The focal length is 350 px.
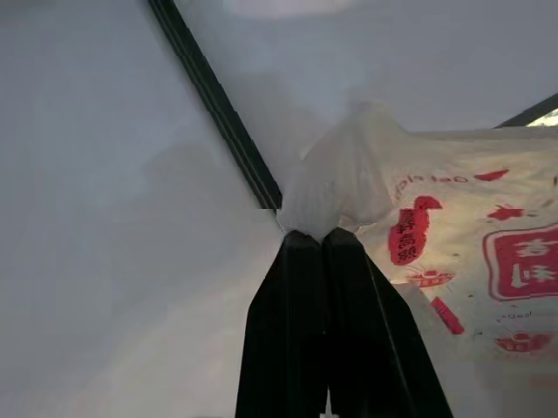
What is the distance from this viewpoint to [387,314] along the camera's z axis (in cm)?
6.8

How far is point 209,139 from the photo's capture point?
0.749m

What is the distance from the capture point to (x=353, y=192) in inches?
4.30

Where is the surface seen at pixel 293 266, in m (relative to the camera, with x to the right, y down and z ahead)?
(0.003, 0.012, 0.075)

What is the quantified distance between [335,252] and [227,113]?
743 millimetres

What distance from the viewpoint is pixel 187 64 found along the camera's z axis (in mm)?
757

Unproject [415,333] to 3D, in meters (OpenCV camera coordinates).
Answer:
(0.026, 0.024, 0.065)

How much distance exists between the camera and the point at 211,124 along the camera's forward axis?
75.7 cm

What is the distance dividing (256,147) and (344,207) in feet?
2.343

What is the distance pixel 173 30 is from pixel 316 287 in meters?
0.836

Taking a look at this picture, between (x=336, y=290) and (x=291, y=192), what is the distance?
3.5 cm

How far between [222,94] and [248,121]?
0.082m

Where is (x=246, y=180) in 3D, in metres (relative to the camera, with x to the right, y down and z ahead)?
(-0.072, -0.066, 0.761)

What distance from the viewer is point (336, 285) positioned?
71 millimetres

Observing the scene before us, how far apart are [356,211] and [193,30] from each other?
838 mm

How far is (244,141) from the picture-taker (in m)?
0.779

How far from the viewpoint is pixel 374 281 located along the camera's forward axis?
72 mm

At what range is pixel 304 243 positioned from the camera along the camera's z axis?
3.29 inches
